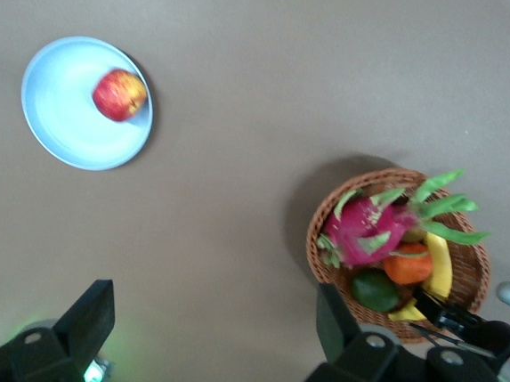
Judged by actual dimensions rather than image size, the smaller of the light blue plate at pixel (61, 128) and the red apple is the red apple.
The direction the light blue plate at pixel (61, 128) must move sideways to be horizontally centred in the image is right.
With respect to the basket at pixel (314, 236), the red apple is positioned to the left in the frame.
Along the image's vertical axis, the basket at pixel (314, 236) is displaced from the red apple in this direction: down.
